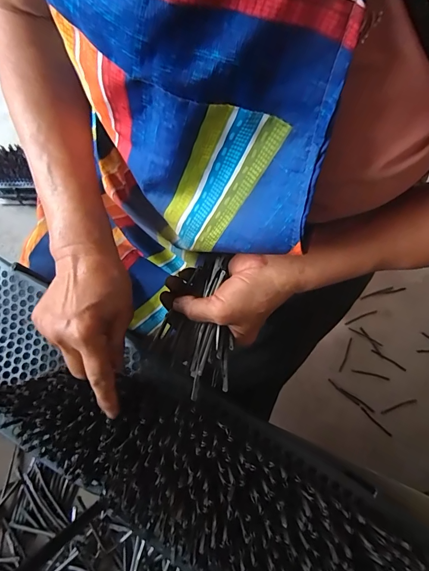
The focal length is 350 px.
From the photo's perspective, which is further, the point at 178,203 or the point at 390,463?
the point at 390,463

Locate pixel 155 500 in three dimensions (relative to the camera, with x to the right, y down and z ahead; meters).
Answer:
(-0.050, 0.185, 0.285)

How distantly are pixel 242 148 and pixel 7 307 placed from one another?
0.32 metres

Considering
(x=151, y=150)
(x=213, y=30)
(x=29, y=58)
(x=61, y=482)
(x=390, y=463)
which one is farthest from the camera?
(x=390, y=463)

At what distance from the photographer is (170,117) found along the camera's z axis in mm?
209

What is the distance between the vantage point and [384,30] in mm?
175

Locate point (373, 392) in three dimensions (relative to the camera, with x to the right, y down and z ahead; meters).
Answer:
(0.431, 0.294, 0.931)

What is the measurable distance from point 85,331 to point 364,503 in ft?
0.94

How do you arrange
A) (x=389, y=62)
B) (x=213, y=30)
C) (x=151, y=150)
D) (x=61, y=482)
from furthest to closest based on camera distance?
(x=61, y=482)
(x=151, y=150)
(x=389, y=62)
(x=213, y=30)

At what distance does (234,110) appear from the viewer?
0.20 m

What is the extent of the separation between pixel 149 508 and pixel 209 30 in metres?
0.33

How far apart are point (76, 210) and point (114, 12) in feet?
0.54

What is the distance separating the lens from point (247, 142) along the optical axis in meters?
0.23

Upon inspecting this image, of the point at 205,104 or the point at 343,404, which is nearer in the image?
the point at 205,104

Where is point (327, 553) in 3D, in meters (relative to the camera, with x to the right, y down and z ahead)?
(0.092, 0.218, 0.269)

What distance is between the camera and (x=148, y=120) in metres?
0.23

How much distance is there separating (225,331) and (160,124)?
0.18m

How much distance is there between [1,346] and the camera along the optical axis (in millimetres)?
371

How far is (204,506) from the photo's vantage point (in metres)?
0.28

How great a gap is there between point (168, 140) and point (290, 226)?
9.9cm

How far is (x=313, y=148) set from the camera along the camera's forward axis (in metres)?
0.21

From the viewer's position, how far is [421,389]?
2.995 feet

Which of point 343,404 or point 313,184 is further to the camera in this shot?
point 343,404
